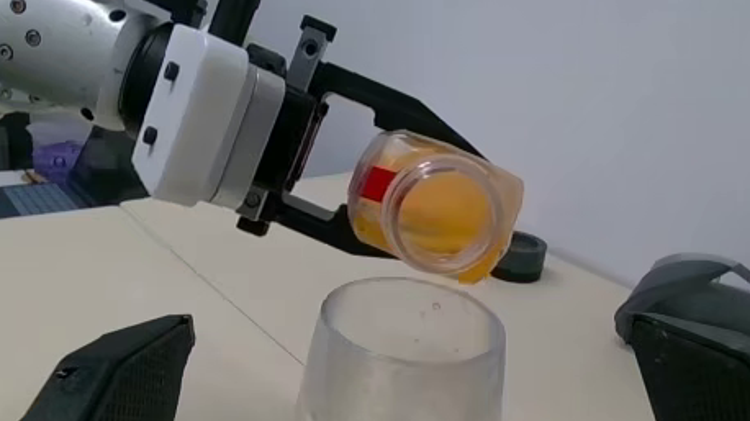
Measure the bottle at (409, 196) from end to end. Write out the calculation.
Physical size ≈ 5.8 cm
Opposite edges: (355, 172), (510, 241)
Size in pixels = √((510 - 355)² + (241 - 172)²) = 170 px
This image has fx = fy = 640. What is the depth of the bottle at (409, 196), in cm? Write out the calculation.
Distance from the camera = focal length · physical size / size in pixels = 640 · 5.8 / 170 = 21.8 cm
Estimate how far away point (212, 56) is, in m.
0.180
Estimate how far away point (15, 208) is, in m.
1.016
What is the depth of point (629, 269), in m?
0.702
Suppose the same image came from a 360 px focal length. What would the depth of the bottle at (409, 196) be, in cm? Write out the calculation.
Distance from the camera = focal length · physical size / size in pixels = 360 · 5.8 / 170 = 12.3 cm
